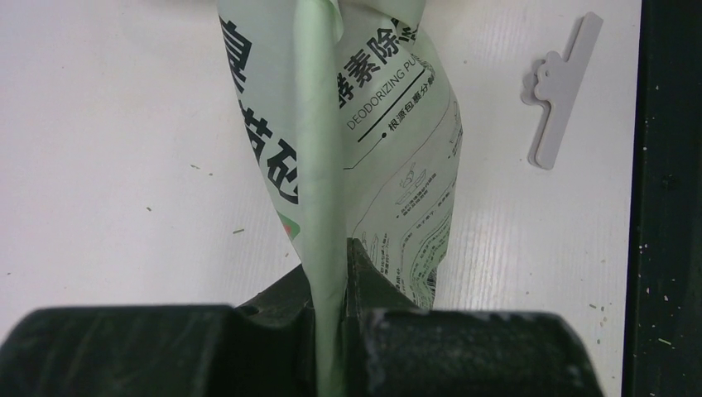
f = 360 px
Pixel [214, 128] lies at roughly 35 centimeters from the camera.
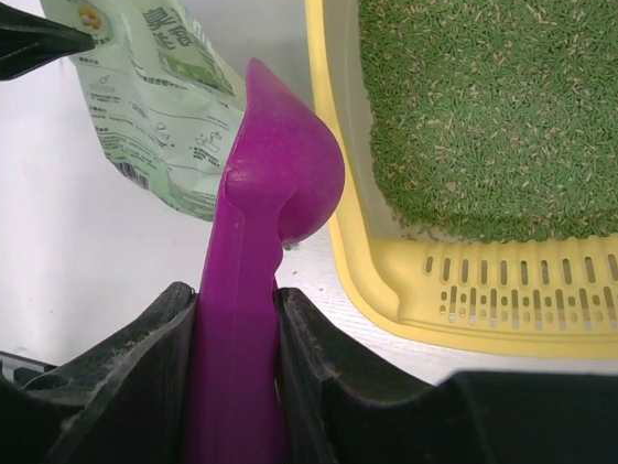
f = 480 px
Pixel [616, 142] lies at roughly 37 centimeters from the camera.
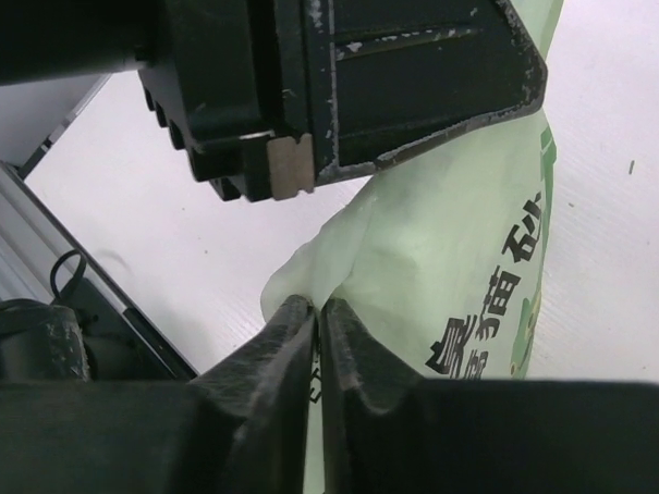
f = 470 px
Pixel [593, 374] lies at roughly 33 centimeters from the camera.
